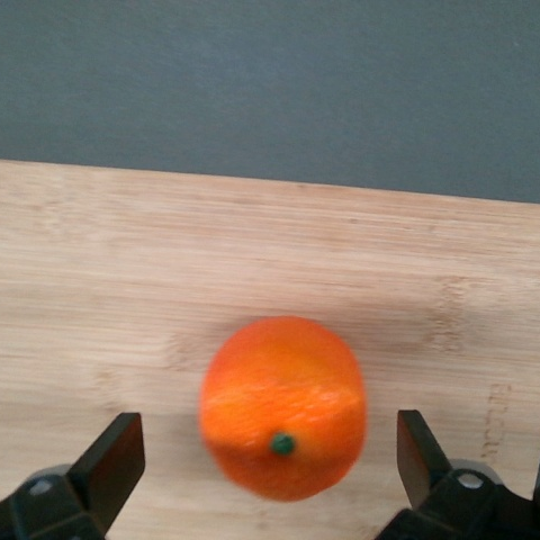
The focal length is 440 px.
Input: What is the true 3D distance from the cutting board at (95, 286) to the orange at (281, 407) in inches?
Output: Roughly 4.4 inches
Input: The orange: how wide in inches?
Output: Roughly 2.4 inches
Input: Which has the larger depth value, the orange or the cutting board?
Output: The cutting board
